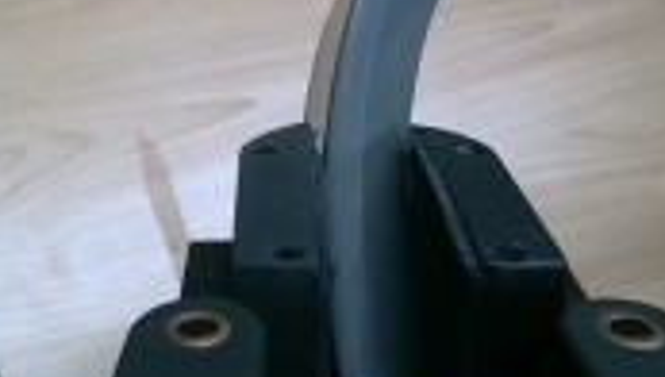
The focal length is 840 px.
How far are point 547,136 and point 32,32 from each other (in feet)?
0.791

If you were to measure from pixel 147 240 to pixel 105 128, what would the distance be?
48 mm

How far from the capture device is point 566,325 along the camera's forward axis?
2.94 inches

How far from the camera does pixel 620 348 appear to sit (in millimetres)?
71

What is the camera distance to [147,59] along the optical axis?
34.2 centimetres

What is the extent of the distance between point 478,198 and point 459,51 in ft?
1.078

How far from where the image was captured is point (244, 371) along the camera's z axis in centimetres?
6.7

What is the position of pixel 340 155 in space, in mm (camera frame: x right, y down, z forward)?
(1, -4, 98)

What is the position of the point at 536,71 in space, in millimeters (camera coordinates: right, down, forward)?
(101, -59, 420)

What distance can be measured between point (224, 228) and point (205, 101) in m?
0.055

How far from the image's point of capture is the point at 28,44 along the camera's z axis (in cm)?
32.4

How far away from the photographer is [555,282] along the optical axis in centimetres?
7.6

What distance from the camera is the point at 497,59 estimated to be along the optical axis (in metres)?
0.414

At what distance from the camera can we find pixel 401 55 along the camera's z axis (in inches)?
4.27

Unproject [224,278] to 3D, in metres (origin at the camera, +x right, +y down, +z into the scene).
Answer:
(-0.011, 0.009, 0.083)

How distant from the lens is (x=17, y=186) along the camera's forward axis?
0.304 metres
